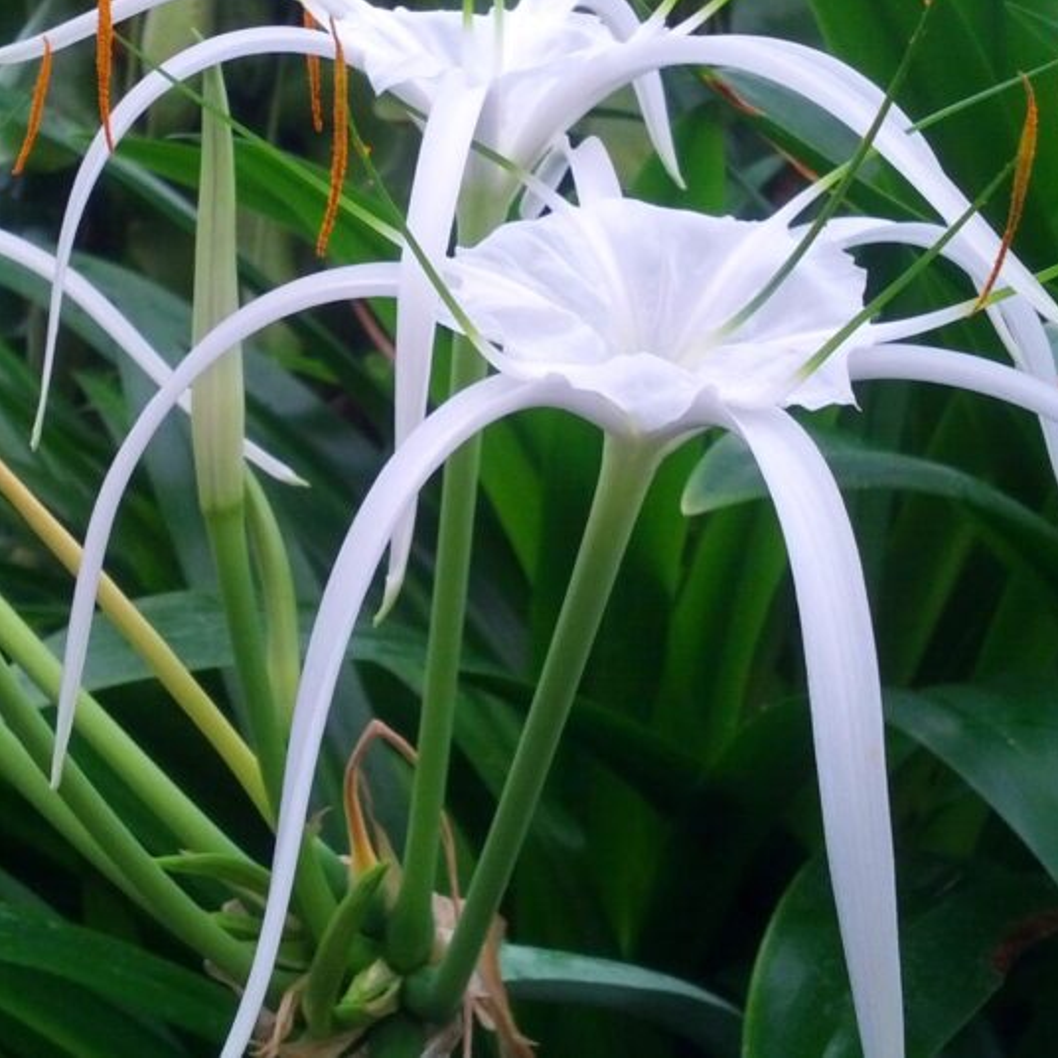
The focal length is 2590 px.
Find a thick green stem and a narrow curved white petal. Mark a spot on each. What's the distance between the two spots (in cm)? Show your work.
Thick green stem: pixel (437, 689), depth ≈ 42.7 cm
Narrow curved white petal: pixel (419, 287), depth ≈ 38.3 cm
Gap in the image plane ≈ 6.6 cm
Depth gap = 42.7 - 38.3 = 4.4 cm
Total distance = √(gap in the image plane² + depth gap²) = √(6.6² + 4.4²) = 7.9 cm
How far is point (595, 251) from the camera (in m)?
0.399
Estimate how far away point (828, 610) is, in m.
0.336
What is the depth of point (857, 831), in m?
0.320
